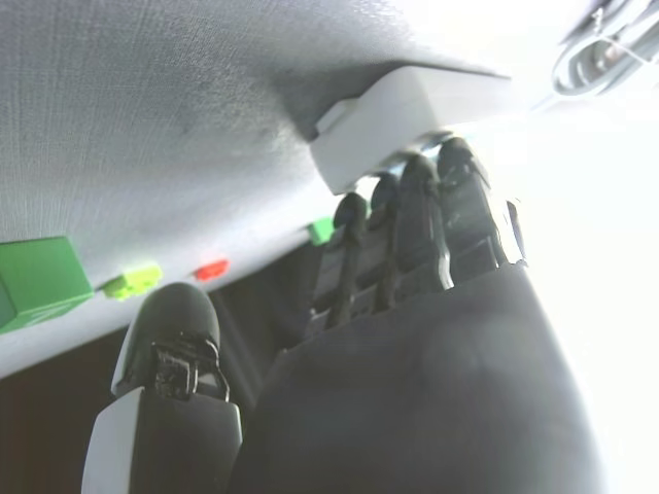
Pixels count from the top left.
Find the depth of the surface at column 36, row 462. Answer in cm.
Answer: About 49.1 centimetres from the camera.
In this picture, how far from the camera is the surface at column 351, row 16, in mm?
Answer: That's 102 millimetres.
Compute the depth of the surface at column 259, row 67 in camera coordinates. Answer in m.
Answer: Looks like 0.105 metres.
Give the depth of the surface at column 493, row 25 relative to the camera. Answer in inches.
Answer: Roughly 5.9 inches from the viewpoint.
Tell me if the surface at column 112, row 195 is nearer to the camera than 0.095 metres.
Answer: No.
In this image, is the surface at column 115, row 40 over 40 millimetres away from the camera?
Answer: Yes.
